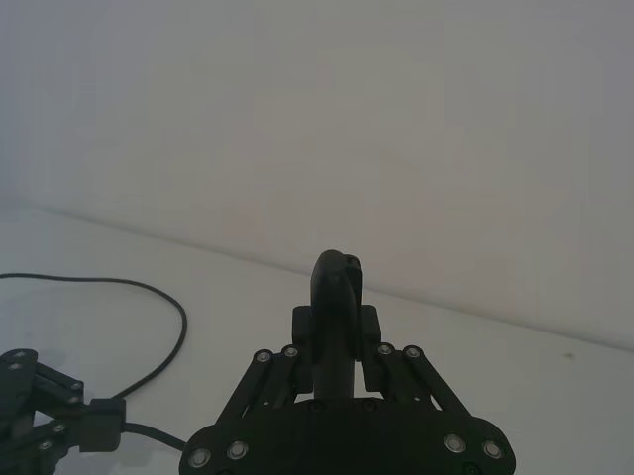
Prompt: Which is closer to where the photo was taken from, pixel (44,117) or the white table seen at (475,346)?
Response: The white table seen at (475,346), I think.

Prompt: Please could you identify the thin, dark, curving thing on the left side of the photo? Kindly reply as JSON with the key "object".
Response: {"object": "cable"}

Prompt: Work out how far the white table seen at (475,346) is from the plain white wall seen at (298,119). Answer in inches.
Response: Approximately 13.0 inches.

Prompt: Figure out the depth difference between the plain white wall seen at (298,119) and the closer pixel (20,441)
Answer in inches.
Response: It's 10.5 inches farther away.

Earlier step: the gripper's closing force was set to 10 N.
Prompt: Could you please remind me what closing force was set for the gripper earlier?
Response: It was 10 N.

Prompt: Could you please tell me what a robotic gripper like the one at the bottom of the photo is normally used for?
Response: It is normally used for grasping and holding objects.

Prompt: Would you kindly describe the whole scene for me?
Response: A dark gripper reaches in from the bottom of the view over a pale surface, with a plain, light wall behind it. At the lower left there is another dark mechanical part, and a dark cable curves across the surface nearby.

